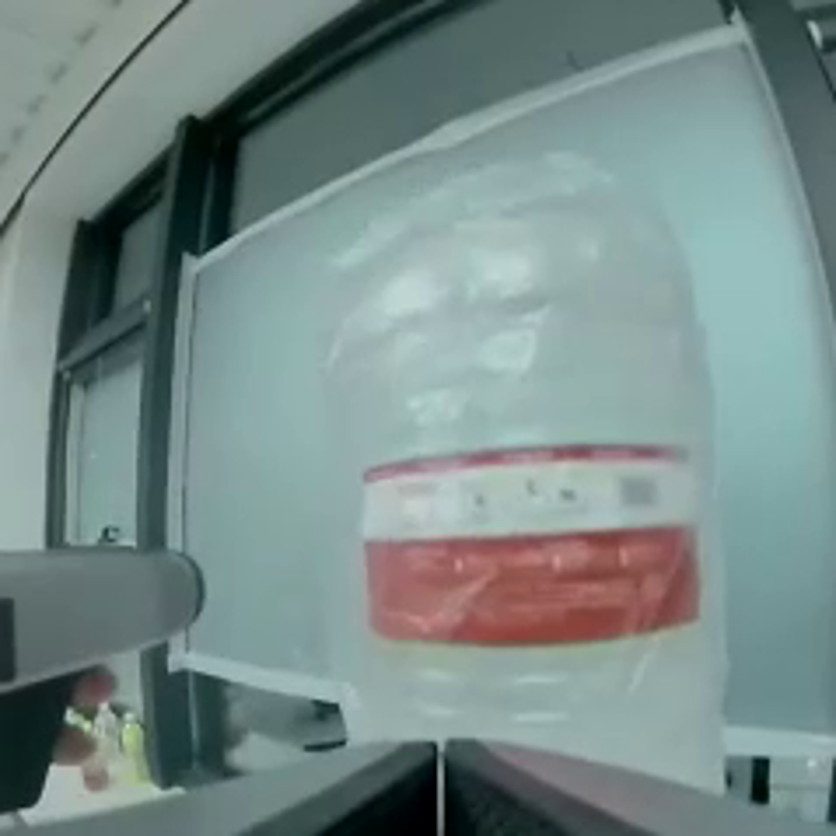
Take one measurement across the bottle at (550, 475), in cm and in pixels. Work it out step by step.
Physical size ≈ 20.7 cm
Edge pixels: (344, 475), (708, 475)
Apparent size = 708 − 344 = 364 px
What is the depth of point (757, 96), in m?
0.688
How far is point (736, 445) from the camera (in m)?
0.712
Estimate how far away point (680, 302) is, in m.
0.286
